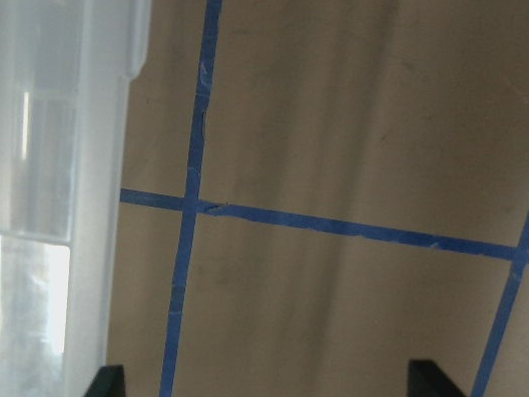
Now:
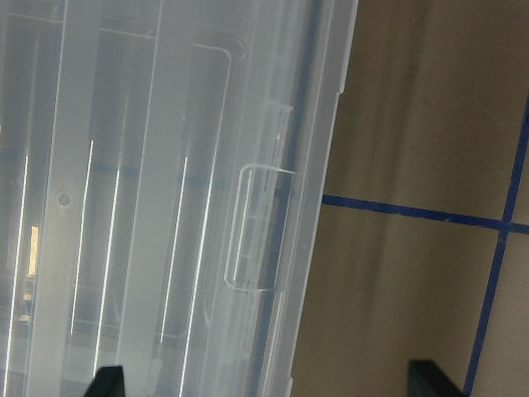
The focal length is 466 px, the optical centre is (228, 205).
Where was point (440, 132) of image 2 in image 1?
[429, 113]
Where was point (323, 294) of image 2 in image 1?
[249, 344]
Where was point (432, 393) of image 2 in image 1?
on the gripper
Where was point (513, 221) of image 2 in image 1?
out of view
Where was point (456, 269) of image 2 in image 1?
[444, 315]
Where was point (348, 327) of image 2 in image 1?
[285, 389]
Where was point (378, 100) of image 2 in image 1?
[331, 62]
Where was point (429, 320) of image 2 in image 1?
[401, 382]
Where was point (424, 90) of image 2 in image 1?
[406, 46]
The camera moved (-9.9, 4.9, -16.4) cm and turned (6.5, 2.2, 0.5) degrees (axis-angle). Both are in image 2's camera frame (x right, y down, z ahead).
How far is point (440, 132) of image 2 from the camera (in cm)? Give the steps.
In image 1: (429, 113)
Lens distortion: small
Corrected for the turn = (429, 113) rotated by (-6.5, -2.2, -0.5) degrees = (405, 166)
Disparity in x = 405 - 440 = -35 px
Pixels from centre = 405 - 228 = 177 px
Depth = (focal length × move right - pixels from centre × move ahead) / disparity = (466 × (-9.9) - 177 × (-16.4)) / (-35) = (-4613.4 - (-2902.8)) / (-35) = -1710.6 / (-35) = 48.9 cm
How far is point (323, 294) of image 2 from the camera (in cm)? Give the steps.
In image 1: (249, 344)
Lens distortion: small
Corrected for the turn = (249, 344) rotated by (-6.5, -2.2, -0.5) degrees = (233, 404)
Disparity in y = 404 - 294 = 110 px
Pixels from centre = 404 - 205 = 199 px
Depth = (focal length × move down - pixels from centre × move ahead) / disparity = (466 × 4.9 - 199 × (-16.4)) / 110 = (2283.4 - (-3263.6)) / 110 = 5547 / 110 = 50.4 cm
